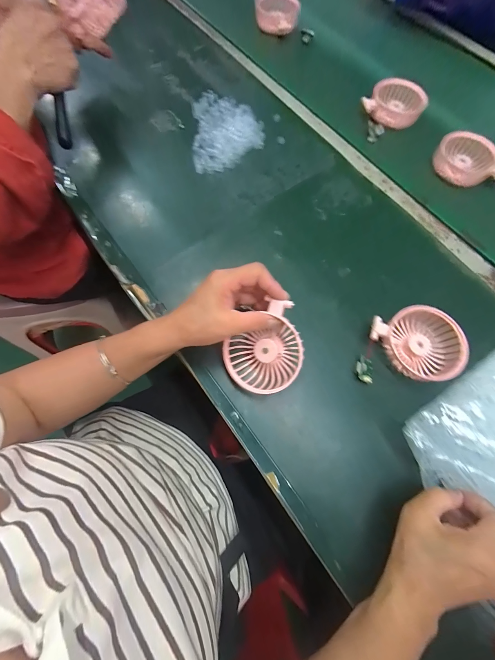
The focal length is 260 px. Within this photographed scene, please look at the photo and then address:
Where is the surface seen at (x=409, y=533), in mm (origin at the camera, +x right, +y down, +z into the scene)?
(146, 183, 237)

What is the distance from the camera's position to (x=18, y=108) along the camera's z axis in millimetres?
367

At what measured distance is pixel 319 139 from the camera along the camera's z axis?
45.5 centimetres

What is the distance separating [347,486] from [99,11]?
75.6 cm

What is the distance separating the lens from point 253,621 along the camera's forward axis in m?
0.459

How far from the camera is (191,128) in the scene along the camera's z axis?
1.498 feet

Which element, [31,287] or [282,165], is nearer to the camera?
[282,165]

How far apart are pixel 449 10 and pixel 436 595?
1106mm

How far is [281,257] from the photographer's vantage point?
1.275 feet

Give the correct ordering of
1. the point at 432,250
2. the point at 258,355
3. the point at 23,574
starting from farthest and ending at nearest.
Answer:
the point at 432,250, the point at 258,355, the point at 23,574

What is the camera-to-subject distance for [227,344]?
0.305m

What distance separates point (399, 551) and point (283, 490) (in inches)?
4.44

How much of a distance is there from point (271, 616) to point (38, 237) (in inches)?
30.82

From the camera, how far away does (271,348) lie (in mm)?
295

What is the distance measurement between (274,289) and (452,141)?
0.454 metres

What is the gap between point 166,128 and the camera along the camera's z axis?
1.539 ft

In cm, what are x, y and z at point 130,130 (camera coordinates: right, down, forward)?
(-20.8, -35.5, 47.1)

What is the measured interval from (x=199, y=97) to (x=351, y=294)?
459mm

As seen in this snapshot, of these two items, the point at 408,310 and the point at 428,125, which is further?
the point at 428,125

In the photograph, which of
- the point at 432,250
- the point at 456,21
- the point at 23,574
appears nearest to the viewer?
the point at 23,574

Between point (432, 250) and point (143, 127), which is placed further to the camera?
point (143, 127)

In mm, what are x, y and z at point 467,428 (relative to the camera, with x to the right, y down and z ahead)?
(237, 106, 284)

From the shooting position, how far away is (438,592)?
0.214 meters
